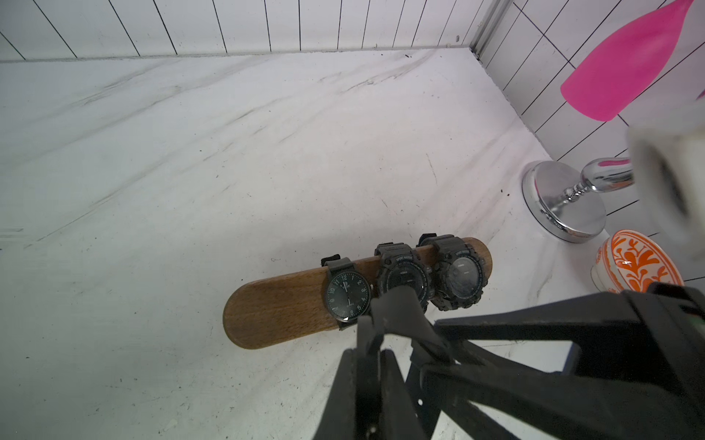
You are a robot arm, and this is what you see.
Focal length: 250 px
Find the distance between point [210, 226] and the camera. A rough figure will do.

about 258 millimeters

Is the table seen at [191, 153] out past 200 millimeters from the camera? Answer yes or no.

yes

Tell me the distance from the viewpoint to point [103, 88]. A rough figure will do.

about 282 millimeters

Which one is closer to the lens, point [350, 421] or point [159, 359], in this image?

point [350, 421]

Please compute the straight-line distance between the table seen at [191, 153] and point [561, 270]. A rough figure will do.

about 512 millimeters

